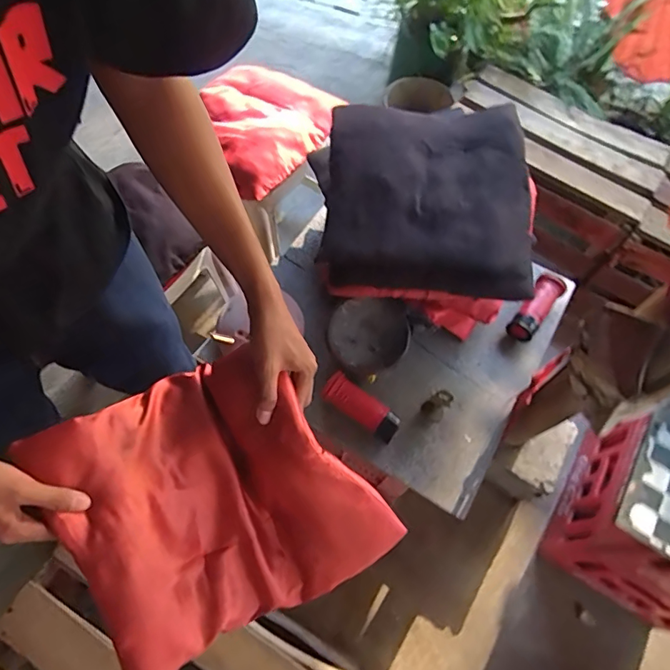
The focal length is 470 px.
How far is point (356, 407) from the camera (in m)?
0.88
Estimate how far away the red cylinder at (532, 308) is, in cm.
100.3
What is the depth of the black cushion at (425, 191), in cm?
81.1
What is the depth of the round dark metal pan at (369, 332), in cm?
93.4
